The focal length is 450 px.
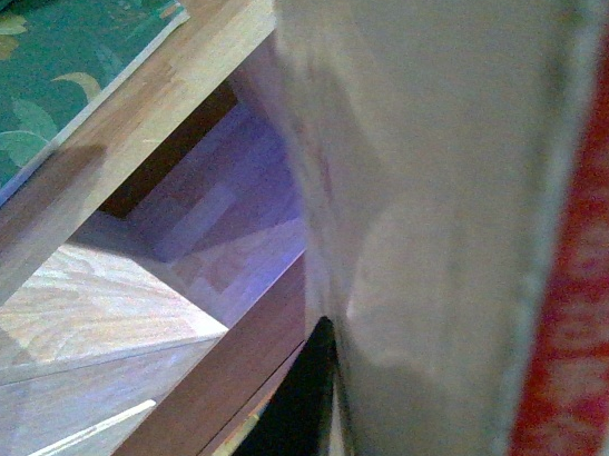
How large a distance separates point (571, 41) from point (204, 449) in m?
0.86

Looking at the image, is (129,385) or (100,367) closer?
(100,367)

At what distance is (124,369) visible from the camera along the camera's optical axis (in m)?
0.48

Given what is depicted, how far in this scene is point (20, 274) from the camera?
220mm

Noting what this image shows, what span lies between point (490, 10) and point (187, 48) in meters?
0.18

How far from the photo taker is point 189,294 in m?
0.77

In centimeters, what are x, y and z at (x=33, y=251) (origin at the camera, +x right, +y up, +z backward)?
(-13.1, -1.2, -21.6)

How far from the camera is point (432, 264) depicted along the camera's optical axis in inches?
2.51

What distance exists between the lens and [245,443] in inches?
2.47

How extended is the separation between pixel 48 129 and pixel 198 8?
0.09 meters

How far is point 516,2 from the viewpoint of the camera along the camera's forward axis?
0.05m

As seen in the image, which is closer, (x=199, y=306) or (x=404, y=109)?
(x=404, y=109)

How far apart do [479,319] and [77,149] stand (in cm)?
20.1

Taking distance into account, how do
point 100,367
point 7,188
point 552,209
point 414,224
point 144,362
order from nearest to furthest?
1. point 552,209
2. point 414,224
3. point 7,188
4. point 100,367
5. point 144,362

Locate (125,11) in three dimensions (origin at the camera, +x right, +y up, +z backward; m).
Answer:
(-0.083, 0.100, -0.209)

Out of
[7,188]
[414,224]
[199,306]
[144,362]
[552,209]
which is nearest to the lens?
[552,209]

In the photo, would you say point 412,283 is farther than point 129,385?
No

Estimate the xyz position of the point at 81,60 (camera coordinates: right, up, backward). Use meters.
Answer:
(-0.102, 0.077, -0.206)

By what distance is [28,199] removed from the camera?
202 mm

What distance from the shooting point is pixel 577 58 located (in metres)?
0.04

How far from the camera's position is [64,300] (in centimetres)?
42.0

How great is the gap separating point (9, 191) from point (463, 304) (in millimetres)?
210

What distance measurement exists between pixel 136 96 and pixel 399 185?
0.17 metres
